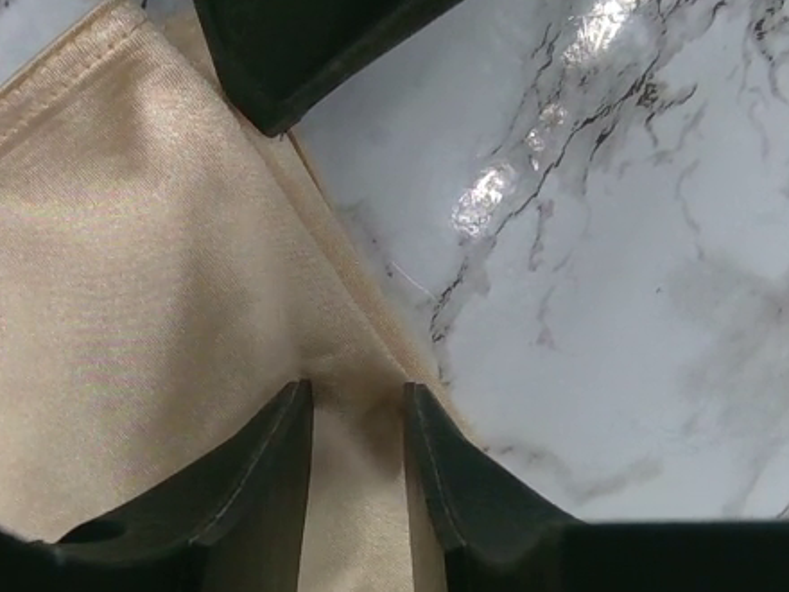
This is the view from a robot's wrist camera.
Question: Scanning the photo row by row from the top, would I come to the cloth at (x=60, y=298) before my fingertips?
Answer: yes

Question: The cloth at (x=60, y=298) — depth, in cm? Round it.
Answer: 15

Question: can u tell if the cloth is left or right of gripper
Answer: left

